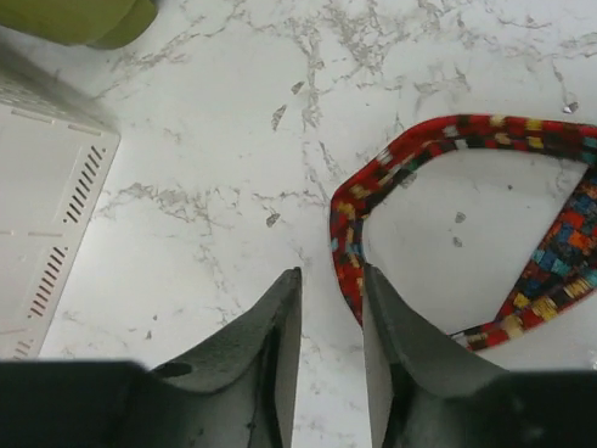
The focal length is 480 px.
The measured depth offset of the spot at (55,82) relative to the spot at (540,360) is 199 millimetres.
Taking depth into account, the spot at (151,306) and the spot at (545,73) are 277 millimetres apart.
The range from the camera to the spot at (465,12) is 234 millimetres.
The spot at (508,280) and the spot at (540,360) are 38 millimetres apart.
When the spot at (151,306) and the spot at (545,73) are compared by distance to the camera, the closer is the spot at (545,73).
